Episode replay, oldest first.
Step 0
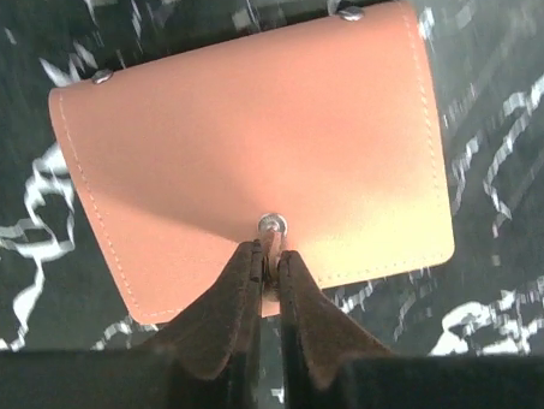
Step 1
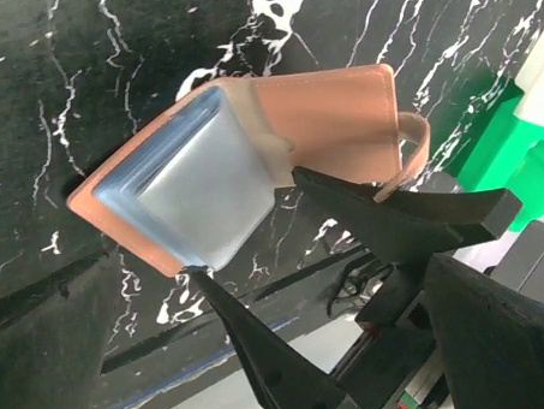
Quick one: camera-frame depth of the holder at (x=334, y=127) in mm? Approximately 243 mm
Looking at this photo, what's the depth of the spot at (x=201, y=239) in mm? Approximately 279 mm
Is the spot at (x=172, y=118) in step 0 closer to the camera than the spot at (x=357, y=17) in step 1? Yes
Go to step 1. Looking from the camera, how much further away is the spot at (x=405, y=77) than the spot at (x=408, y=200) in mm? Approximately 89 mm
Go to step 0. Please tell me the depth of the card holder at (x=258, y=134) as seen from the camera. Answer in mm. Approximately 138 mm
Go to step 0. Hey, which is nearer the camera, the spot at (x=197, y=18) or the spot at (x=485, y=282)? The spot at (x=197, y=18)
